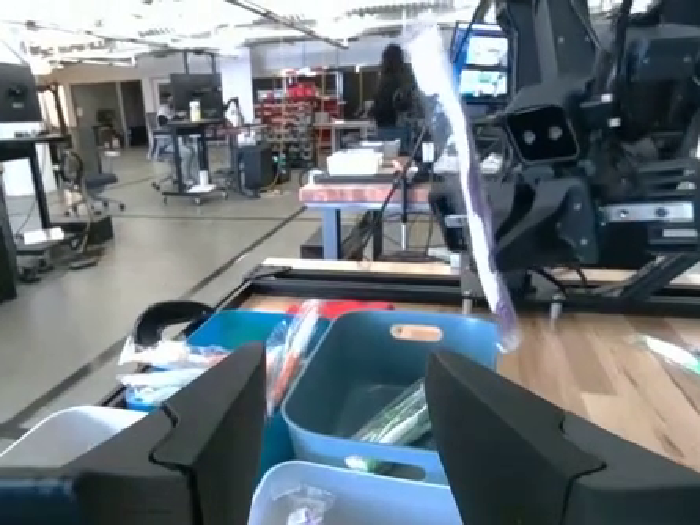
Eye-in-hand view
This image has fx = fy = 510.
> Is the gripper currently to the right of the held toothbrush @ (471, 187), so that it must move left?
no
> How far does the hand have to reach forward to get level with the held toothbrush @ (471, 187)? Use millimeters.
about 204 mm
